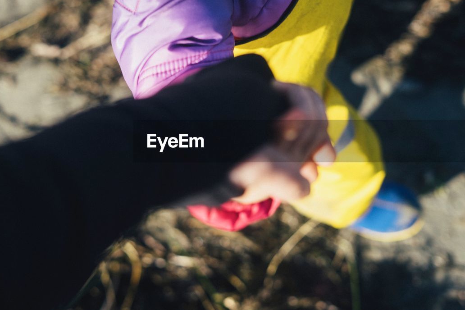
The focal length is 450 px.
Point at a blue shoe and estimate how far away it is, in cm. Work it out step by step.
Position in the image: (390, 215)
Endpoints: (357, 233), (417, 201)
Span in pixels = √((417 - 357)² + (233 - 201)²) = 68 px
Actual span ≈ 9.0 cm
Distance from the camera = focal length × actual span / span in pixels = 450 × 9.0 / 68 = 59.6 cm
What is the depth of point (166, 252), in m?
0.654
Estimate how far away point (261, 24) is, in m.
0.383
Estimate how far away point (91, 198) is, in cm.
23.2
